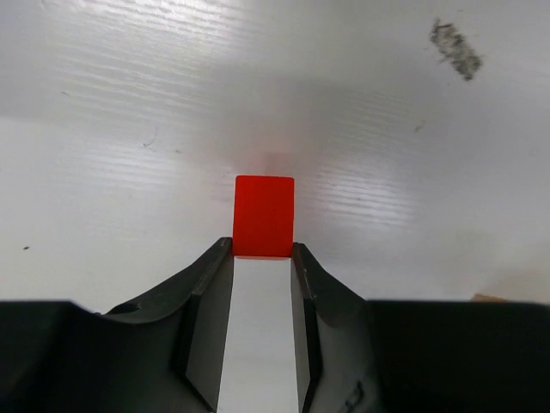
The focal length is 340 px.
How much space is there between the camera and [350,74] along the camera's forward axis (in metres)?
0.15

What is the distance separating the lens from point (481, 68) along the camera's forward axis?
151 mm

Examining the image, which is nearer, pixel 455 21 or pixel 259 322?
pixel 455 21

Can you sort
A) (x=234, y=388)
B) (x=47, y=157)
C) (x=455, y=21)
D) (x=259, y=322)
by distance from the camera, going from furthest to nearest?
(x=234, y=388)
(x=259, y=322)
(x=47, y=157)
(x=455, y=21)

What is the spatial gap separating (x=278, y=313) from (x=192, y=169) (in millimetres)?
119

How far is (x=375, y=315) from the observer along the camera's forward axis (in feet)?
0.11

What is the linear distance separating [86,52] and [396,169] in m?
0.16

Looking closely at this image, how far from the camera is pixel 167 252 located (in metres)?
0.20

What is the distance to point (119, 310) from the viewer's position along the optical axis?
2.93 inches

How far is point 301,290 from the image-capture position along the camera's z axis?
0.09 m

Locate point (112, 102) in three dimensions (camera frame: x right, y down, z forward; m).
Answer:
(-0.075, -0.049, 0.155)

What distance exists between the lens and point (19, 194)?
0.18 meters

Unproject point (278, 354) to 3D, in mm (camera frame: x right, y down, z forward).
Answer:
(3, 111, 259)

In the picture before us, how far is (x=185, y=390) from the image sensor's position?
2.84 inches

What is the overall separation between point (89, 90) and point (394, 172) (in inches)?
6.03

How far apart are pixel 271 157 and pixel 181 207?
0.188 ft

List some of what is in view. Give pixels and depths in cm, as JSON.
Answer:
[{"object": "single red block", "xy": [264, 218], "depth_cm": 13.9}]

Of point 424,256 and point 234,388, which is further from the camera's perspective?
point 234,388
